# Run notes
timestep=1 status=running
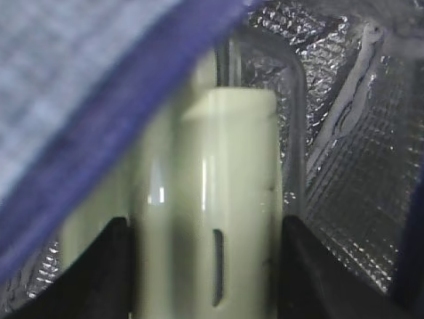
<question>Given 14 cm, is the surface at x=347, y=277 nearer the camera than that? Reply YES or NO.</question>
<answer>YES</answer>
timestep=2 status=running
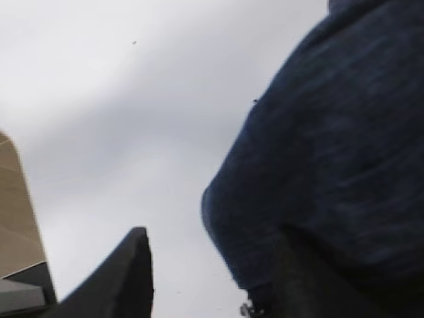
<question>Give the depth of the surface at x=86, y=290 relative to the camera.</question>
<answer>The distance between the lens and the surface at x=86, y=290 is 8.6 cm.</answer>
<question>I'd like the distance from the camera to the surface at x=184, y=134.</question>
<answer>The range from the camera to the surface at x=184, y=134 is 30.6 cm.</answer>
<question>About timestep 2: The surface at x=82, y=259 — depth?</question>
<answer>From where the picture was taken, the surface at x=82, y=259 is about 28.0 cm away.</answer>
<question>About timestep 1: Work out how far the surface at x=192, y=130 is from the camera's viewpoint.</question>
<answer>The surface at x=192, y=130 has a depth from the camera of 8.9 cm.</answer>
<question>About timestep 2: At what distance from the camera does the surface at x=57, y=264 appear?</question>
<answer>The z-distance from the camera to the surface at x=57, y=264 is 28.1 cm.</answer>
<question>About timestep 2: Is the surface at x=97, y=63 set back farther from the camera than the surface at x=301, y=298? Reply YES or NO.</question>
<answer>YES</answer>
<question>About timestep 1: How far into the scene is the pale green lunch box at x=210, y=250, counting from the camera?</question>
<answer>The camera depth at the pale green lunch box at x=210, y=250 is 8.9 cm.</answer>
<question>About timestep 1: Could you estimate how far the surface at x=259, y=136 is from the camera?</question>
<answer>The distance between the lens and the surface at x=259, y=136 is 8.8 cm.</answer>
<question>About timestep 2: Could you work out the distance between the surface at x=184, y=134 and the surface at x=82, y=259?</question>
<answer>A straight line from the surface at x=184, y=134 to the surface at x=82, y=259 would be 10.4 cm long.</answer>
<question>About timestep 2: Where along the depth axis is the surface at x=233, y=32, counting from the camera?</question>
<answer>The camera sees the surface at x=233, y=32 at a depth of 33.7 cm.</answer>
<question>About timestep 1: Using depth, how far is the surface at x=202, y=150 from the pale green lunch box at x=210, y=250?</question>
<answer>The direct distance between the surface at x=202, y=150 and the pale green lunch box at x=210, y=250 works out to 2.0 cm.</answer>
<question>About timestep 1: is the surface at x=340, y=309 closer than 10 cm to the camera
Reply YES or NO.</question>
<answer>YES</answer>
